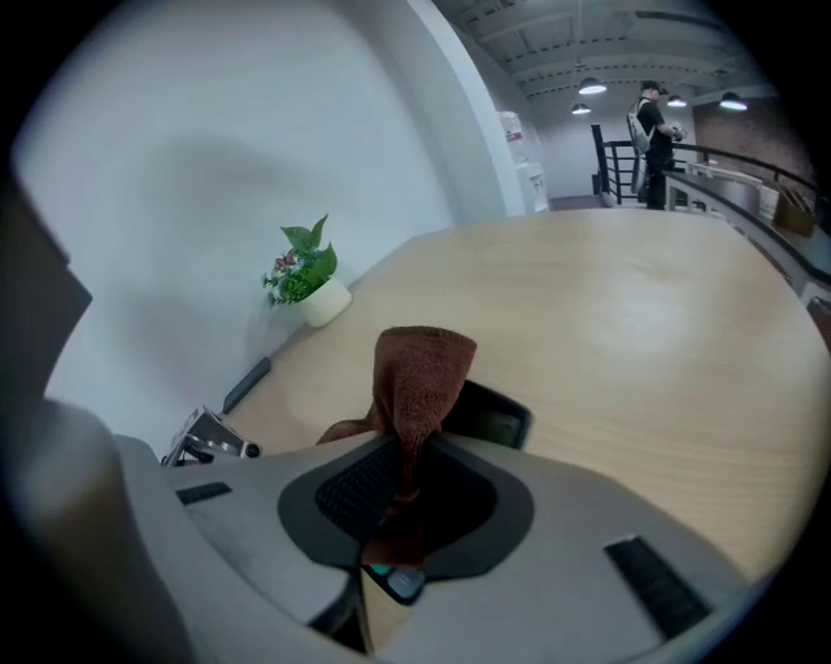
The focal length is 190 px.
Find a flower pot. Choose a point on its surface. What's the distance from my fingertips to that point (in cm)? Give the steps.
Where the fingertips would meet: at (401, 422), depth ≈ 10.7 cm
Flower pot: at (330, 298), depth ≈ 42.5 cm
Ahead = object depth - fingertip depth = 42.5 - 10.7 = 31.8 cm
Right of the fingertips ≈ -18.2 cm
Down from the fingertips ≈ -12.5 cm
Distance = sqrt(ahead^2 + right^2 + down^2) = sqrt(31.8^2 + (-18.2)^2 + (-12.5)^2) = 38.7 cm
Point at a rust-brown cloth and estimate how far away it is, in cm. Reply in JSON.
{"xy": [422, 365], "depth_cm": 10.4}
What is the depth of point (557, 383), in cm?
13.8
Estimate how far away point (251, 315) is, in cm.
41.5
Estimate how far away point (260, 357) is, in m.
0.44
